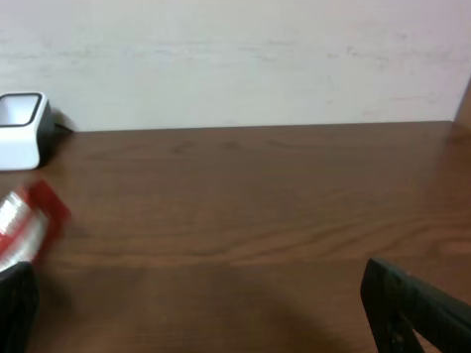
The forward distance from the fingertips along the gripper's axis to the white barcode scanner at (x=14, y=135) is 361 mm.
Taken left-right from the claw, the white barcode scanner at (x=14, y=135) is located 259 mm left.
